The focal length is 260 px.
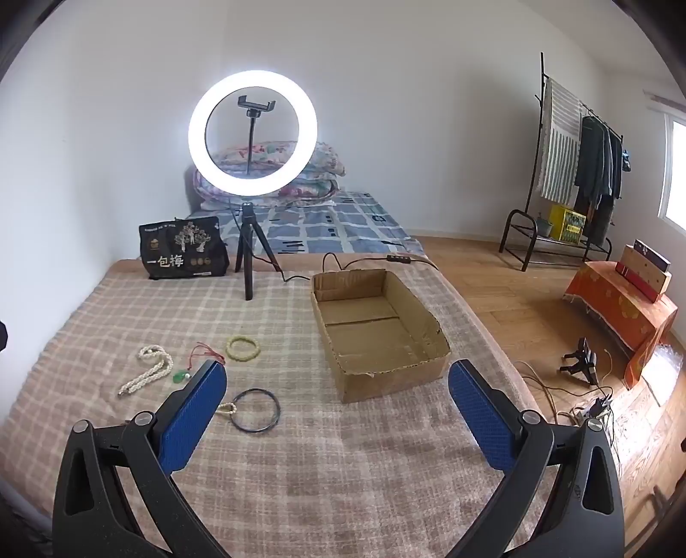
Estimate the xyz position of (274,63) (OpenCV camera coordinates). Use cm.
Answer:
(-39.5, -138.6, 118.3)

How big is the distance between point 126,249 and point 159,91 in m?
0.63

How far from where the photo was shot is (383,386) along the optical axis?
1.073ft

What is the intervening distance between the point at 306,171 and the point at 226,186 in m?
0.76

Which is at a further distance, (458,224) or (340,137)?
(458,224)

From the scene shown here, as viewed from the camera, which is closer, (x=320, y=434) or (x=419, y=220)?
(x=320, y=434)

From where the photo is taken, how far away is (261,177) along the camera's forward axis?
18.75 inches

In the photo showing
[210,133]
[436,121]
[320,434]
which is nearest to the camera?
[320,434]

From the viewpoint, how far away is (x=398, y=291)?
506 millimetres

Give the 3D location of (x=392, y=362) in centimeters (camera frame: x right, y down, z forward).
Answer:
(8.7, 12.0, 39.4)

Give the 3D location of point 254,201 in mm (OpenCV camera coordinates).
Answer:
(-407, -410, 1201)

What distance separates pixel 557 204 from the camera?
4.825ft

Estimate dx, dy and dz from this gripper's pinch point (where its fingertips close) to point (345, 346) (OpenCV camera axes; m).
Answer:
(0.013, 0.063, 0.297)

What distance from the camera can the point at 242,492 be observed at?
0.21 meters

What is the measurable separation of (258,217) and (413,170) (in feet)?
3.79

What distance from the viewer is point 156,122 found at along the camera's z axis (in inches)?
27.27

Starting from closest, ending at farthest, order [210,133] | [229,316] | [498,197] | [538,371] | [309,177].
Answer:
[229,316]
[538,371]
[309,177]
[210,133]
[498,197]

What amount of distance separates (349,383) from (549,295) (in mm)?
1605

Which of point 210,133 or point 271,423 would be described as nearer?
point 271,423

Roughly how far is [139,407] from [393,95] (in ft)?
6.22

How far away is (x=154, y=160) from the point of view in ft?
2.47

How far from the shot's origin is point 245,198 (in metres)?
1.18

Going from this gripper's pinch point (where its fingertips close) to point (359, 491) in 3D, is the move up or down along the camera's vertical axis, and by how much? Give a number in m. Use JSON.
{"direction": "down", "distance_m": 0.192}

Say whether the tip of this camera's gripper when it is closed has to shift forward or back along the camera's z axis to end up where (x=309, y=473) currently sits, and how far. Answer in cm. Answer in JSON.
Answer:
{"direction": "forward", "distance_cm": 11.5}

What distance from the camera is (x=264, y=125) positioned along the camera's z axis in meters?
1.40

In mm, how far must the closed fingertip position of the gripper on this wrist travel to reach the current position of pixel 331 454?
214

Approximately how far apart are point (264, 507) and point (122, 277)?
0.69 m
